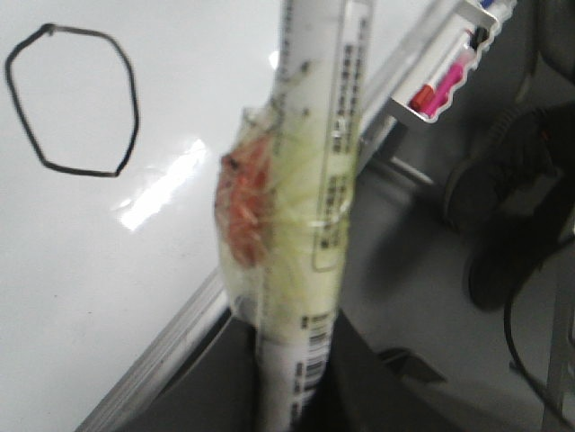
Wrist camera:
Prompt: Is point <259, 193> at less than 55mm from the camera? Yes or no?
Response: No.

Prompt: Give me the range from the camera to the white marker at <310, 180>. Tell me briefly.
Response: The range from the camera to the white marker at <310, 180> is 74mm.

Prompt: I want to know how far point <217, 168> is from the white marker at <310, 180>. Tell me briefly.
Response: The 3D distance between point <217, 168> and the white marker at <310, 180> comes to 189mm.

Prompt: Depth to point <105, 104>, please. Tell me briefly.
Response: From where the picture was taken, point <105, 104> is about 224mm away.

